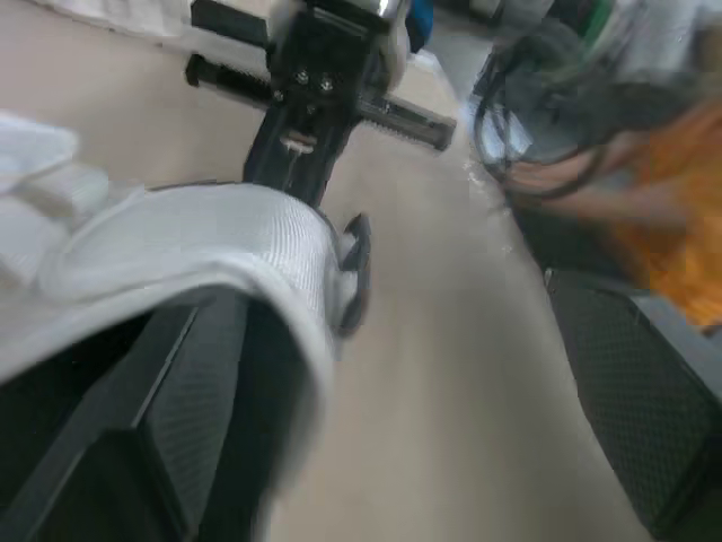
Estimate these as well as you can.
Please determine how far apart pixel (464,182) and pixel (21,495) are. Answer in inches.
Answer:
13.9 in.
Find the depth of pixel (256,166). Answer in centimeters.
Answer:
17.9 cm.
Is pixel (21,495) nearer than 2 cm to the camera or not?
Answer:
Nope.
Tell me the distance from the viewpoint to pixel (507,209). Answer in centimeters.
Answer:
36.0 cm.
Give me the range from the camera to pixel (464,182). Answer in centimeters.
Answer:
36.7 cm.
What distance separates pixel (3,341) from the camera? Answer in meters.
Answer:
0.088 m.
